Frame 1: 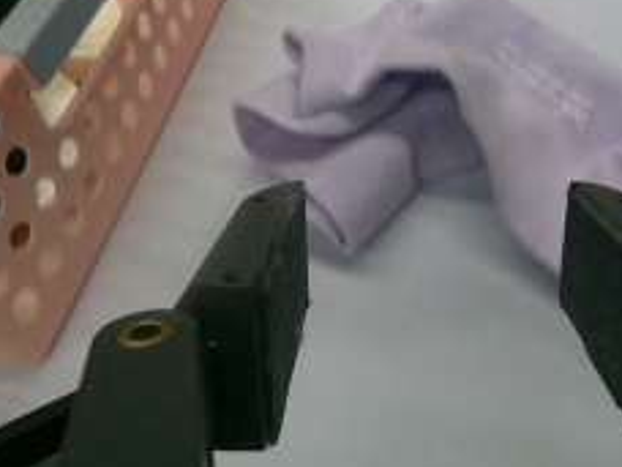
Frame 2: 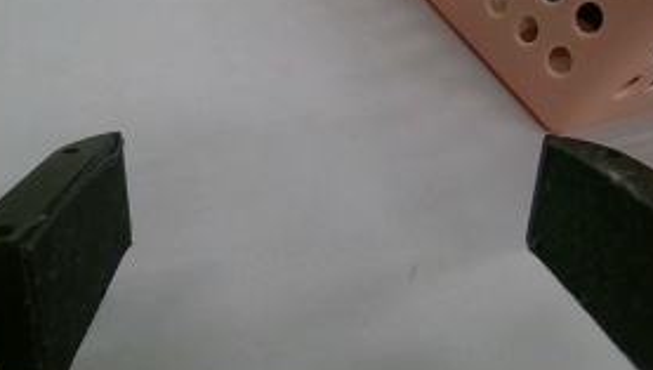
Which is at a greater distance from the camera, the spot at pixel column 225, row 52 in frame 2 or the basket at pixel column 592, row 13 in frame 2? Ranking the spot at pixel column 225, row 52 in frame 2 and the basket at pixel column 592, row 13 in frame 2 by depth, the farther comes out as the spot at pixel column 225, row 52 in frame 2.
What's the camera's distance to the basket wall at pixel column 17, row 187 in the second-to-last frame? The basket wall at pixel column 17, row 187 in the second-to-last frame lies at roughly 177 millimetres from the camera.
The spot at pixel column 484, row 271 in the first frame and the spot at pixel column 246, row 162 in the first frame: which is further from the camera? Comparing the spot at pixel column 484, row 271 in the first frame with the spot at pixel column 246, row 162 in the first frame, the object at greater depth is the spot at pixel column 246, row 162 in the first frame.
